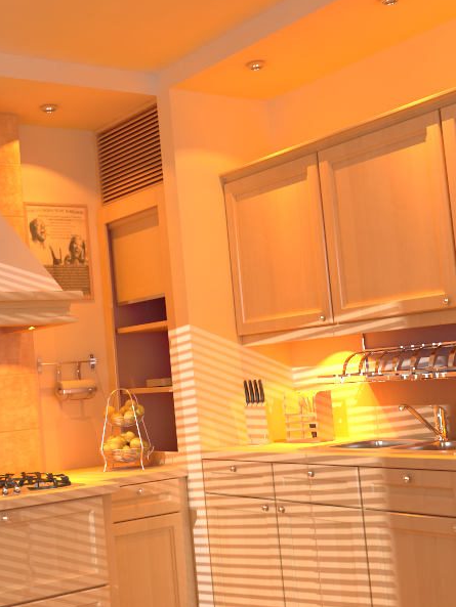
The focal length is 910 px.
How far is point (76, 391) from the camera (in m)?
4.395
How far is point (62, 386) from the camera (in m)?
4.394
